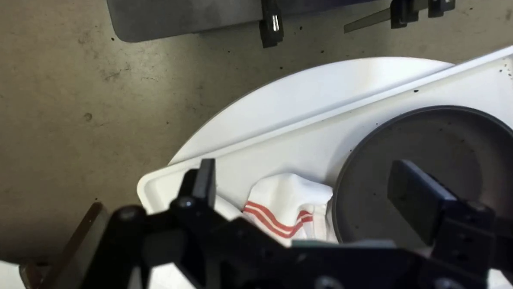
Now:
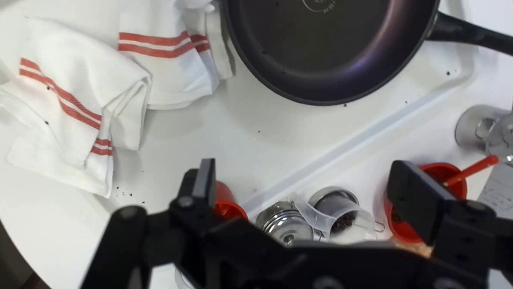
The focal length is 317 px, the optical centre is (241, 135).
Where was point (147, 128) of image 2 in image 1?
hidden
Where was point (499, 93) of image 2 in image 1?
out of view
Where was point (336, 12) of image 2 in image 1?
hidden
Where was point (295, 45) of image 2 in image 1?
[383, 227]
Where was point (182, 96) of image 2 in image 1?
hidden
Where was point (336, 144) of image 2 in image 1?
out of view
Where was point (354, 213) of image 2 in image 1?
out of view
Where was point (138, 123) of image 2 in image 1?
hidden
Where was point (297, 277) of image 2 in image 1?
on the gripper
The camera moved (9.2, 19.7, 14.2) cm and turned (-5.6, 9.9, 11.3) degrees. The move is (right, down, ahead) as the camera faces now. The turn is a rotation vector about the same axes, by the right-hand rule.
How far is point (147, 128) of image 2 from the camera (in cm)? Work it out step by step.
Match in image 1: hidden, so can't triangulate
Depth by eye ≈ 46.6 cm
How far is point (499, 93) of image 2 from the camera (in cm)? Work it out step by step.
Match in image 1: out of view, so can't triangulate
Depth by eye ≈ 59.5 cm
